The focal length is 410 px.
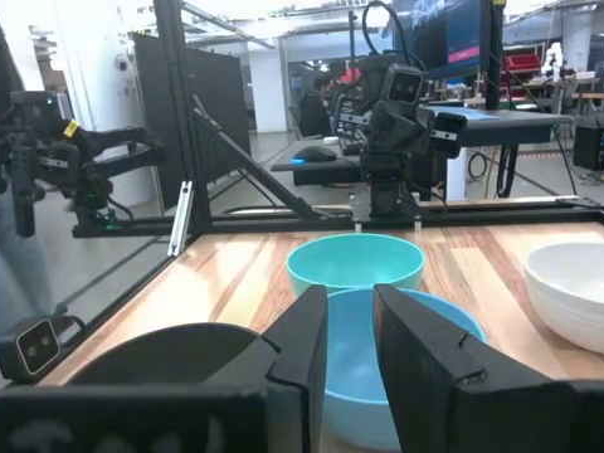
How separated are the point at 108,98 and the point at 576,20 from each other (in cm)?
498.1

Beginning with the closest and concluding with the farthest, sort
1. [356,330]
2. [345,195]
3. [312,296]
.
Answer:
1. [312,296]
2. [356,330]
3. [345,195]

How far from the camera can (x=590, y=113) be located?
15.197 ft

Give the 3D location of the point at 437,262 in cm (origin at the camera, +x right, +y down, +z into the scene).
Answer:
(20.0, 5.3, 60.2)

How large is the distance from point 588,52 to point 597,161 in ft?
4.22

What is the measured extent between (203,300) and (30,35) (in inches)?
153.65

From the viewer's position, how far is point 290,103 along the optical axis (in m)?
4.66

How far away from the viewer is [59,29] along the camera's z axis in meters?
3.37

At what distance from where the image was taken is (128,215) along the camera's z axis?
889 millimetres

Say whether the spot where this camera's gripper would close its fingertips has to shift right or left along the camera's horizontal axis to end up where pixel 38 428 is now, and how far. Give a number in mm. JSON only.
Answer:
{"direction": "left", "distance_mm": 35}

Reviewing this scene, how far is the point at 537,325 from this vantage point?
0.43 m

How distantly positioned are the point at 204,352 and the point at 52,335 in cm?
20.3

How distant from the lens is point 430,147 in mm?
602

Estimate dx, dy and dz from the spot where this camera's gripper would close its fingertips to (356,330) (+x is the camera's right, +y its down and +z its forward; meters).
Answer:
(0.038, 0.075, 0.262)

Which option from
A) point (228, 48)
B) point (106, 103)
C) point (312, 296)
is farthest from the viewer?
point (228, 48)

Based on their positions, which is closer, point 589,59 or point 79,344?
point 79,344

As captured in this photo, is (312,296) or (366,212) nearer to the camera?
(312,296)

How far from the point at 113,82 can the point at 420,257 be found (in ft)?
13.14

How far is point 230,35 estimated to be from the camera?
14.539 ft

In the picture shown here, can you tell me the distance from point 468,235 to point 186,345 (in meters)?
0.53

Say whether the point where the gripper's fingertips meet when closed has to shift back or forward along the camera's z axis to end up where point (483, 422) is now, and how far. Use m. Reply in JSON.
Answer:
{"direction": "back", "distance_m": 0.051}

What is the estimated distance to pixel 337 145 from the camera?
1319mm

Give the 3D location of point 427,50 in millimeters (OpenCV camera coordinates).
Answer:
(354, -496, 1147)

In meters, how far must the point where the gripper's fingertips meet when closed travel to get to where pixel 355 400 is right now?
0.16

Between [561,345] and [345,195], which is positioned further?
[345,195]

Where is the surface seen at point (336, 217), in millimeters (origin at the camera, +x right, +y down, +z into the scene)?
(66, -18, 781)

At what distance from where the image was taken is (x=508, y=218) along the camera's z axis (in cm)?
73.9
